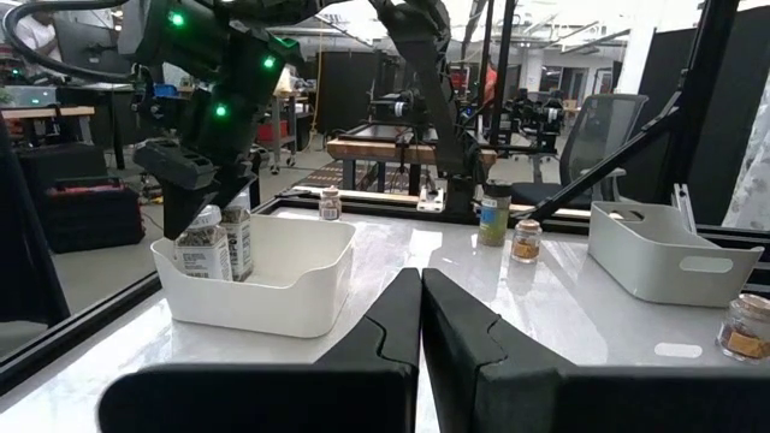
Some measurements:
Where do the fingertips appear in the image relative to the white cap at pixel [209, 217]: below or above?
In the image, the fingertips are below the white cap at pixel [209, 217].
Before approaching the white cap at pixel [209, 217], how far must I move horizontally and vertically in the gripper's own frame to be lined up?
The alignment correction needed for the white cap at pixel [209, 217] in the end effector's frame is 18.5 cm to the left and 7.2 cm down.
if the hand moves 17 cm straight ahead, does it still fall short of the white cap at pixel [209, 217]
Yes.
